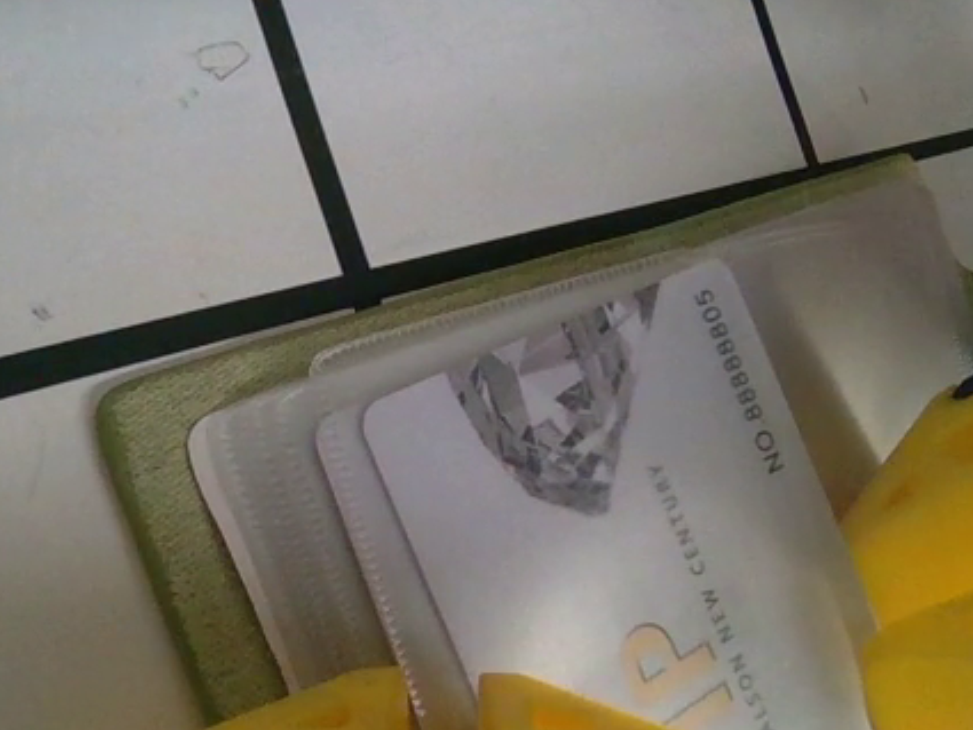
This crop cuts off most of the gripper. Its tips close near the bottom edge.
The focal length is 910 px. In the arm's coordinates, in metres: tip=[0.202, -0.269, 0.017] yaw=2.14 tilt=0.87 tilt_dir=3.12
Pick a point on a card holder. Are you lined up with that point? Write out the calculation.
Card holder: pixel (159, 486)
Where the gripper would land if lowered vertically: (430, 715)
Gap right in the picture: about -0.028 m
Gap up in the picture: about 0.024 m
Picture right, in the arm's axes = (cos(yaw), sin(yaw)) = (cos(2.14), sin(2.14)) = (-0.539, 0.842)
Picture up, in the arm's axes = (-sin(yaw), cos(yaw)) = (-0.842, -0.539)
Move = gap right * picture right + gap up * picture up = -0.028 * (-0.539, 0.842) + 0.024 * (-0.842, -0.539) = (-0.005, -0.037) m
New position = tip + move = (0.202, -0.269) + (-0.005, -0.037) = (0.197, -0.306) m
Distance to move = sqrt((-0.005)^2 + (-0.037)^2) = 0.037 m
Lined up (within 0.02 m)? 0.037 >= 0.02, so no
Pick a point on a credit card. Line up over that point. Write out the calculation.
Credit card: pixel (612, 522)
Where the gripper would land if lowered vertically: (430, 715)
Gap right in the picture: about 0.022 m
Gap up in the picture: about 0.021 m
Picture right, in the arm's axes = (cos(yaw), sin(yaw)) = (cos(2.14), sin(2.14)) = (-0.539, 0.842)
Picture up, in the arm's axes = (-sin(yaw), cos(yaw)) = (-0.842, -0.539)
Move = gap right * picture right + gap up * picture up = 0.022 * (-0.539, 0.842) + 0.021 * (-0.842, -0.539) = (-0.030, 0.007) m
New position = tip + move = (0.202, -0.269) + (-0.030, 0.007) = (0.172, -0.262) m
Distance to move = sqrt((-0.030)^2 + 0.007^2) = 0.031 m
Lined up to begin with (within 0.02 m)? 0.031 >= 0.02, so no
